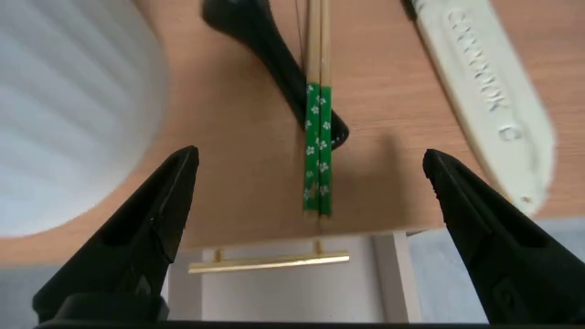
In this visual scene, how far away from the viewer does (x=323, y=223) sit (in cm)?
17.6

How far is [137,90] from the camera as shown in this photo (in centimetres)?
17.1

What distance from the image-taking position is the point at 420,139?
18.6 cm

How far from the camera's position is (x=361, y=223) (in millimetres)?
175

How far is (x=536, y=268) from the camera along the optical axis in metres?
0.07

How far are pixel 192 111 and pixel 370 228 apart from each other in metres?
0.14

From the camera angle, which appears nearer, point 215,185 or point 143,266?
point 143,266

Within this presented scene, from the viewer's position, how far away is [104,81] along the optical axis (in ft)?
0.48

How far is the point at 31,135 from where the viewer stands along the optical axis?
0.395 ft

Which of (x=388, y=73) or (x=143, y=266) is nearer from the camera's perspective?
(x=143, y=266)

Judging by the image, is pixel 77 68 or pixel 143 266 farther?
pixel 77 68

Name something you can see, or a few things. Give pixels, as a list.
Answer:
- white-handled utensil (483, 91)
- black utensil (273, 63)

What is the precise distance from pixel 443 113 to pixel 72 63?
200 millimetres

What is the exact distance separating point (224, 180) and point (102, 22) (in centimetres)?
10.2

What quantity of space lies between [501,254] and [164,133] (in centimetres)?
19.0

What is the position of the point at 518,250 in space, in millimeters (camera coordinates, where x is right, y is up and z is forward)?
(56, -22, 73)

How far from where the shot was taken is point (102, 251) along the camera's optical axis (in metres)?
0.07

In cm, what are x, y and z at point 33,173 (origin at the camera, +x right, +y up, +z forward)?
(-11.1, -0.4, 12.7)
